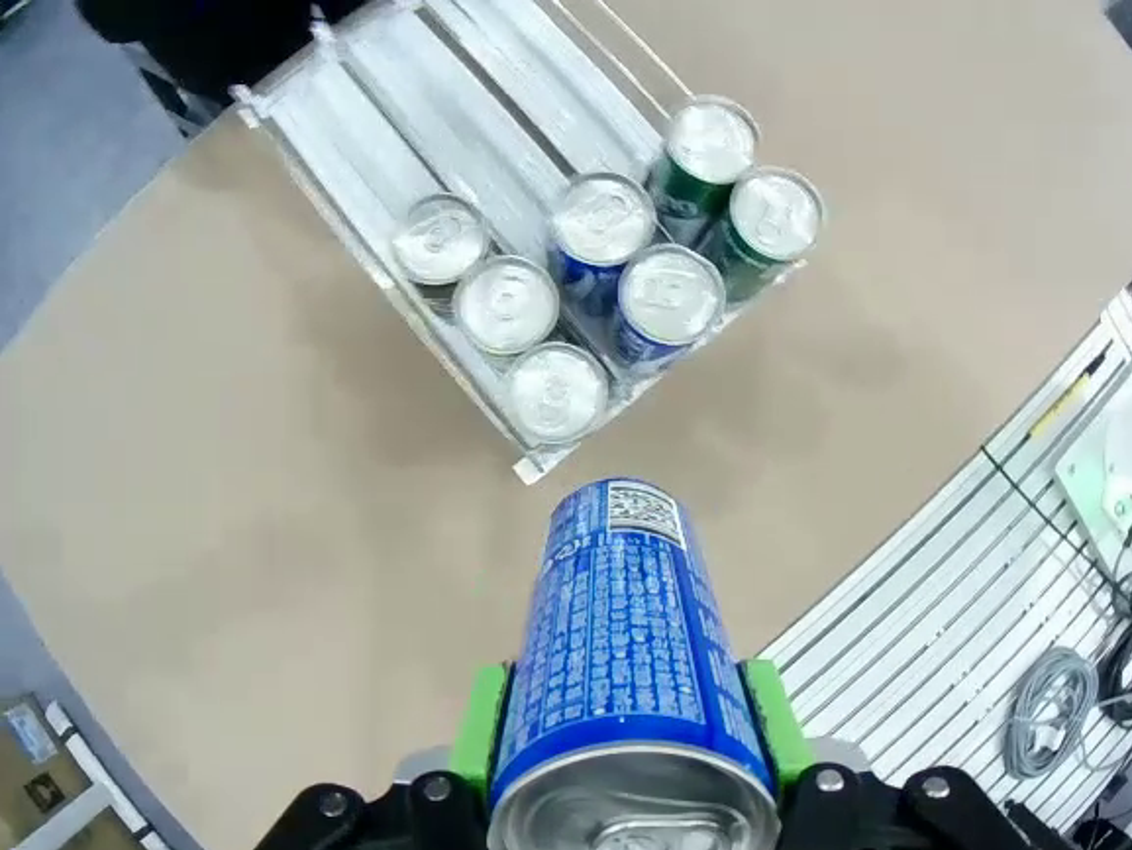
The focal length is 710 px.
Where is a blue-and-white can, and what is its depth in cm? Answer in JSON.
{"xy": [630, 794], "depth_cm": 10.0}
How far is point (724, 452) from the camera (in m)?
0.492
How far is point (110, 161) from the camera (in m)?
1.219
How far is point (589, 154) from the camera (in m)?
0.469
